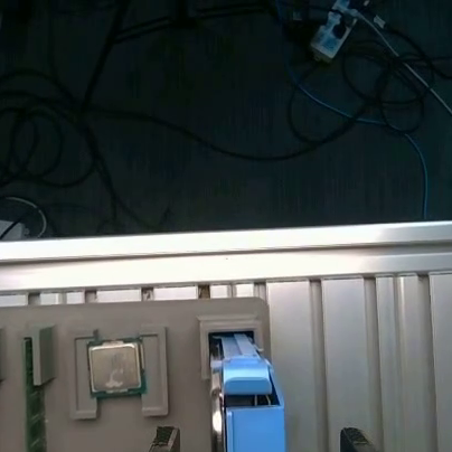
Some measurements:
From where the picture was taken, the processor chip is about 29.1 centimeters away.
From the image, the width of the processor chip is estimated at 3.4 centimeters.
